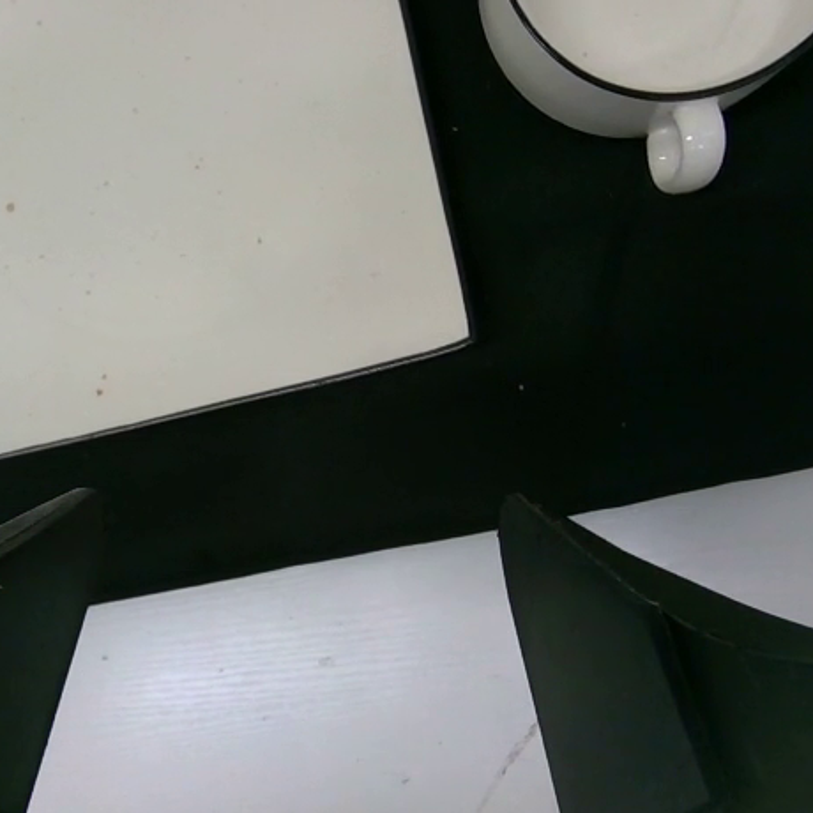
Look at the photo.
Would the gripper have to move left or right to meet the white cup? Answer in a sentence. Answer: The answer is right.
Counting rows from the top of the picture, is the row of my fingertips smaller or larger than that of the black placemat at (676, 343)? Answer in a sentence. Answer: The row number is larger for the fingertips.
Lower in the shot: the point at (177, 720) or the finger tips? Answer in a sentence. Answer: In the shot, the point at (177, 720) appears lower than the finger tips.
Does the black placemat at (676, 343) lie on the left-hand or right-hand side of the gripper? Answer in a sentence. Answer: For the black placemat, it's right.
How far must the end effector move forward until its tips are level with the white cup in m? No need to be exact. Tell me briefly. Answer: The white cup: 0.16 m.
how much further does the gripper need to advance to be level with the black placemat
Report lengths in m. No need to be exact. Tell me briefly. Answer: About 0.10 m along the axis.
